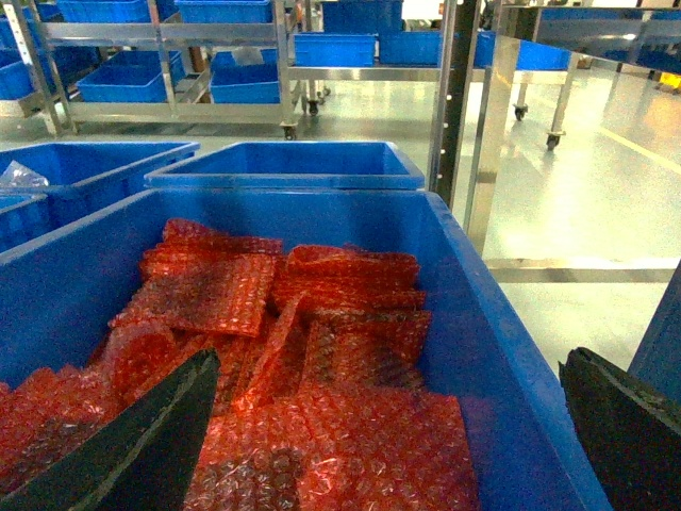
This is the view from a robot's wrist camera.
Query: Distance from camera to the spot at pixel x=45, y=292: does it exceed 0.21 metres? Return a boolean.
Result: True
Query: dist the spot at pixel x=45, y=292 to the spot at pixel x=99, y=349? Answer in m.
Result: Going straight from the spot at pixel x=45, y=292 to the spot at pixel x=99, y=349 covers 0.084 metres.
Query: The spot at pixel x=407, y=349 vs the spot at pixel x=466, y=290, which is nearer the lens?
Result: Between the spot at pixel x=407, y=349 and the spot at pixel x=466, y=290, the lens is nearest to the spot at pixel x=466, y=290.
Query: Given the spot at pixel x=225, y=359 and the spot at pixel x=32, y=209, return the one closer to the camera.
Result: Between the spot at pixel x=32, y=209 and the spot at pixel x=225, y=359, the nearer to the camera turns out to be the spot at pixel x=225, y=359.
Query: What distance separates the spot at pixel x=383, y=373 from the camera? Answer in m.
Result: The spot at pixel x=383, y=373 appears at a camera distance of 0.367 metres.
